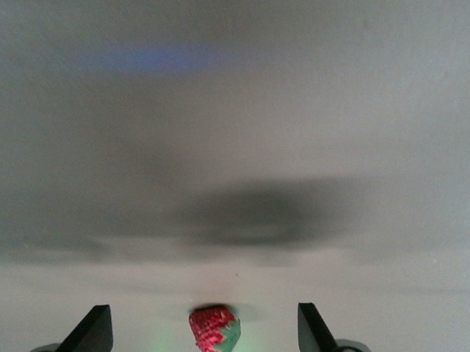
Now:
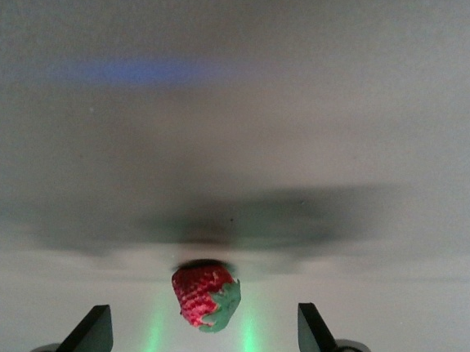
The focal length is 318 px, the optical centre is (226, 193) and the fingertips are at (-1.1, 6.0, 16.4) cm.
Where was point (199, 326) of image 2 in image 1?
out of view
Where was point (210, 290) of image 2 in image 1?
[219, 325]
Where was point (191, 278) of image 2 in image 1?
[204, 316]
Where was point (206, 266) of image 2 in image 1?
[215, 308]
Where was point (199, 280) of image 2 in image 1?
[210, 318]
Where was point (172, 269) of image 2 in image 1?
[188, 311]
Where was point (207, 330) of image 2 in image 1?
out of view
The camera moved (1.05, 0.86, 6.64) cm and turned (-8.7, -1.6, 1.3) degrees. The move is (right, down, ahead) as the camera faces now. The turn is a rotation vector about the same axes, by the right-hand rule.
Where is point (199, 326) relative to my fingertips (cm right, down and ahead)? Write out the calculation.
In image 1: out of view, so can't triangulate
Depth by eye ≈ 15.3 cm
Right of the camera = (x − centre x) × depth / focal length = (199 − 226) × 15.3 / 318 = -1.3 cm
Down from the camera = (y − centre y) × depth / focal length = (326 − 193) × 15.3 / 318 = 6.4 cm
From the fingertips = (right, down, depth) − fingertips = (-1.3, 6.4, 15.3) − (-1.1, 6.0, 16.4) = (-0.2, 0.4, -1.1) cm
Between the fingers? yes
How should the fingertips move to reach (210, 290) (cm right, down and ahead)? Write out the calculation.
In image 1: (219, 325)
Lens distortion: small
Without the rotation = (219, 325) rotated by (8.7, 1.6, -1.3) degrees = (230, 271)
Shift in x = 230 − 210 = 20 px
Pixels from centre = 230 − 226 = 4 px
Depth = (focal length × move right − pixels from centre × move ahead) / shift = (318 × 1.05 − 4 × 6.64) / 20 = (333.9 − 26.56) / 20 = 307.34 / 20 = 15.4 cm
Right of the camera = (x − centre x) × depth / focal length = (210 − 226) × 15.4 / 318 = -0.8 cm
Down from the camera = (y − centre y) × depth / focal length = (290 − 193) × 15.4 / 318 = 4.7 cm
From the fingertips = (right, down, depth) − fingertips = (-0.8, 4.7, 15.4) − (-1.1, 6.0, 16.4) = (0.3, -1.3, -1.0) cm
Between the fingers? maybe
